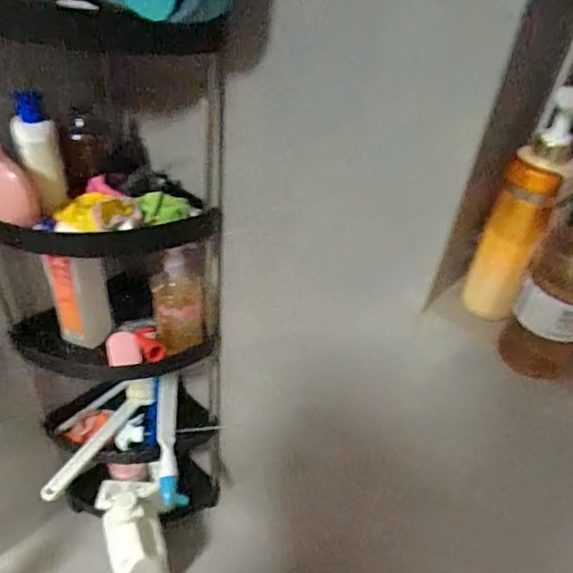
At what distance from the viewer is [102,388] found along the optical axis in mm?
1214

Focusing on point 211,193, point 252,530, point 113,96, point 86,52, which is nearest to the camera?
point 86,52

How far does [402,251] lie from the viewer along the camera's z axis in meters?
0.90

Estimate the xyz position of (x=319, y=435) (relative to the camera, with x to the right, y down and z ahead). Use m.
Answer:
(0.073, 0.330, 1.160)

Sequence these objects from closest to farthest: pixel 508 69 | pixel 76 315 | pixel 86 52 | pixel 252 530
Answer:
pixel 508 69, pixel 86 52, pixel 76 315, pixel 252 530

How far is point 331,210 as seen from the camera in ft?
2.78

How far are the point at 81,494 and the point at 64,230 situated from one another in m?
0.83

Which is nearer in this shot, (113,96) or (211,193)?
(113,96)

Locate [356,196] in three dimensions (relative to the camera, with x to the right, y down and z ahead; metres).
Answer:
(0.109, -0.140, 0.828)

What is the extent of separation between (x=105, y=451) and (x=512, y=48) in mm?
997

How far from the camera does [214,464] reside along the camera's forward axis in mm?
1269

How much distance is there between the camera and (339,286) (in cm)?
97.0

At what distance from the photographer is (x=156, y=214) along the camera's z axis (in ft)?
2.51

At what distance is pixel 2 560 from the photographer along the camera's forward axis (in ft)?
3.95

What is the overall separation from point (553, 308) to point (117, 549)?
3.123ft

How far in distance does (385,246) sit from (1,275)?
620 mm

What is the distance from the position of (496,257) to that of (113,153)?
1.921 feet

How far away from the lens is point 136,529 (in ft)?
3.56

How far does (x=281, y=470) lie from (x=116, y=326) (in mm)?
517

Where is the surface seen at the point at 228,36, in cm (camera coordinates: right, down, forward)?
(-6.7, -29.0, 62.4)

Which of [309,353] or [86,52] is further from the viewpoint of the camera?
[309,353]

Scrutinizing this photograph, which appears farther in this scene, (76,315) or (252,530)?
(252,530)

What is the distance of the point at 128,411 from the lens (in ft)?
3.78
